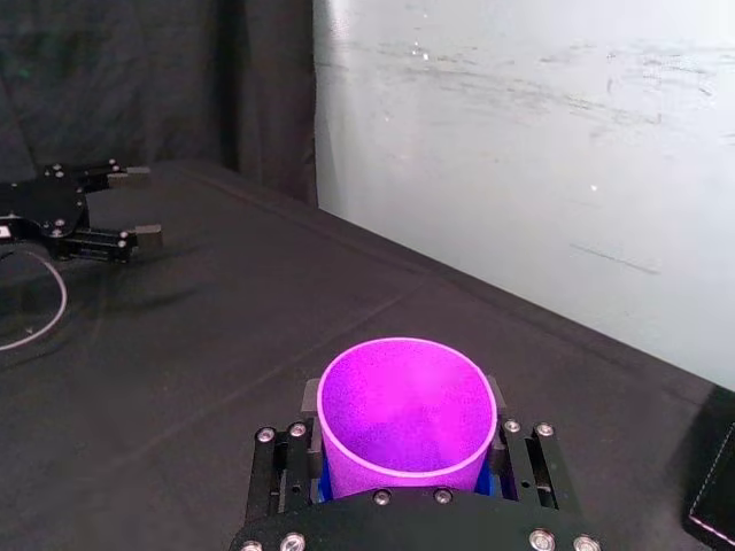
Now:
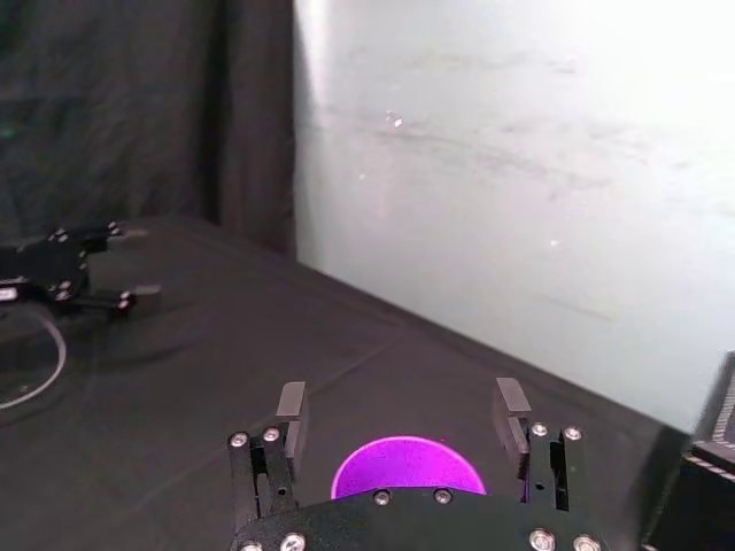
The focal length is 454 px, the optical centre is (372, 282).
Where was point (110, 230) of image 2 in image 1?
[111, 166]
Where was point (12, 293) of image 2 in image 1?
[6, 230]
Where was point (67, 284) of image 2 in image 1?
[62, 221]
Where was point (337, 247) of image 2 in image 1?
[360, 196]
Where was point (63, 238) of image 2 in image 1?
[60, 173]
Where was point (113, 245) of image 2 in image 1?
[114, 183]
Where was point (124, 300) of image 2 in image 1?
[122, 239]
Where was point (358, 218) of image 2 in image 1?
[382, 165]
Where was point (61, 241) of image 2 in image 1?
[58, 177]
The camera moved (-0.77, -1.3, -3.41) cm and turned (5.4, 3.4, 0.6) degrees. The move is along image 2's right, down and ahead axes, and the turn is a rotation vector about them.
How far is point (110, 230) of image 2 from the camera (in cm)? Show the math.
In image 1: (111, 166)
Lens distortion: small
With the camera's turn undone = (111, 166) rotated by (-5.4, -3.4, -0.6) degrees = (78, 210)
Parallax in x = 78 - 110 = -32 px
Pixels from centre = 78 - 372 = -294 px
Depth = (focal length × move right - pixels from centre × move ahead) / parallax = (454 × (-0.77) - (-294) × (-3.41)) / (-32) = (-349.58 - 1002.54) / (-32) = -1352.12 / (-32) = 42.3 cm
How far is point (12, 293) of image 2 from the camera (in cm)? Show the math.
In image 1: (6, 230)
Lens distortion: small
With the camera's turn undone = (6, 230) rotated by (-5.4, -3.4, -0.6) degrees = (-39, 276)
Parallax in x = -39 - 12 = -51 px
Pixels from centre = -39 - 372 = -411 px
Depth = (focal length × move right - pixels from centre × move ahead) / parallax = (454 × (-0.77) - (-411) × (-3.41)) / (-51) = (-349.58 - 1401.51) / (-51) = -1751.09 / (-51) = 34.3 cm
